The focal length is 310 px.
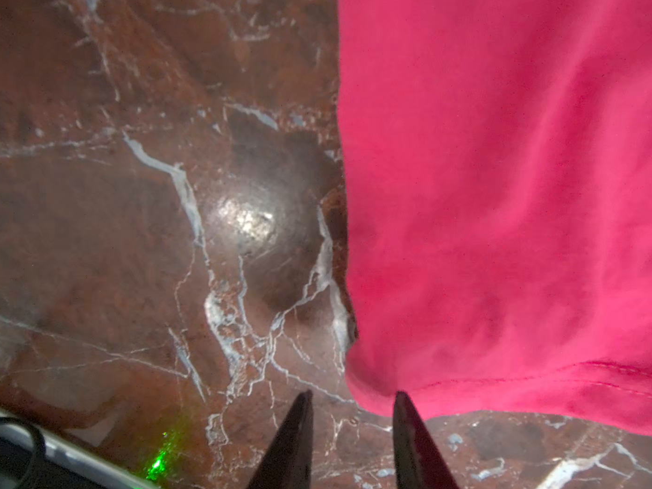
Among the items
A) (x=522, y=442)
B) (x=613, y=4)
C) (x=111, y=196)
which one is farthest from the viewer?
(x=522, y=442)

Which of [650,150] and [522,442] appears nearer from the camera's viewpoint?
[650,150]

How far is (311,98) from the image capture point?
0.09 meters

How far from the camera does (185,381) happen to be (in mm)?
134

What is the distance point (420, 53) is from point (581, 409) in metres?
0.14

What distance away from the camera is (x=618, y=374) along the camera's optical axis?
0.11m

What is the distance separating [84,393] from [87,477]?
0.04 meters

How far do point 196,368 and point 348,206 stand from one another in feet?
0.28

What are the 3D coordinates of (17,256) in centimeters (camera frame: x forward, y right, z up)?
(12.0, -10.7, -0.3)

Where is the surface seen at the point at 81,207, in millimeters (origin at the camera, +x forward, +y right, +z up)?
(112, -81, 12)

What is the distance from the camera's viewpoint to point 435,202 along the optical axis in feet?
0.32

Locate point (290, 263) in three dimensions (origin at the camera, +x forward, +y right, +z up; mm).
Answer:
(112, -12, -6)

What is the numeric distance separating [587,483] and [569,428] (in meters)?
0.04

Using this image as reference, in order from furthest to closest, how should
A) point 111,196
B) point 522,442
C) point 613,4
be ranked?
point 522,442 → point 111,196 → point 613,4

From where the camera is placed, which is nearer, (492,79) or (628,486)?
(492,79)

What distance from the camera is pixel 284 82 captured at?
9.3 centimetres

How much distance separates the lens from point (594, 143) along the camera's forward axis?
8.4cm

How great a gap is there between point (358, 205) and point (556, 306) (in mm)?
73

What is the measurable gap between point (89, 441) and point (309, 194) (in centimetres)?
14.4

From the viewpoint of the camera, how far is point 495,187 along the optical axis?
0.306 ft

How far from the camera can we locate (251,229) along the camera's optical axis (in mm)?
109

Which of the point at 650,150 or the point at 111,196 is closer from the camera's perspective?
the point at 650,150

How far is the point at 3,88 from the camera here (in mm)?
101
